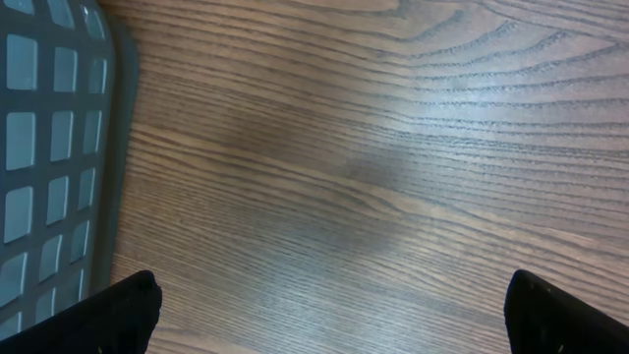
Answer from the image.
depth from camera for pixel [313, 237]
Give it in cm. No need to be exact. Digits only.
24
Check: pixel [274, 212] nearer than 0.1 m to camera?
Nope
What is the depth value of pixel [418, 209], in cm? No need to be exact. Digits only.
22
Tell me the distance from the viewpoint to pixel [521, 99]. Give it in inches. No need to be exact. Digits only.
8
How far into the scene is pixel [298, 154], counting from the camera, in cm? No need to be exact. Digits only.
23
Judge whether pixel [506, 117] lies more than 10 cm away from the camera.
Yep
